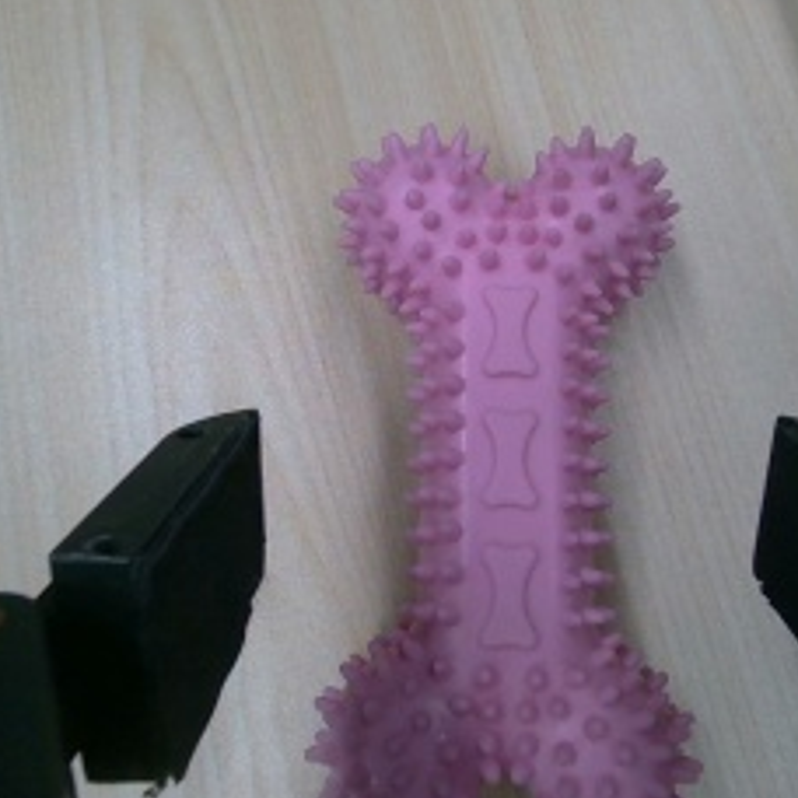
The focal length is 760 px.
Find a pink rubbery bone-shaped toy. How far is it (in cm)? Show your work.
Position in the image: (502, 691)
Endpoints: (504, 187), (504, 778)
Span in pixels = 778 - 187 = 591 px
Real span ≈ 9.4 cm
Depth = focal length × real span / span in pixels = 760 × 9.4 / 591 = 12.1 cm
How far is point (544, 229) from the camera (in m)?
0.128
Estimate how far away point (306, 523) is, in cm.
14.5
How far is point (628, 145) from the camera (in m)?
0.132
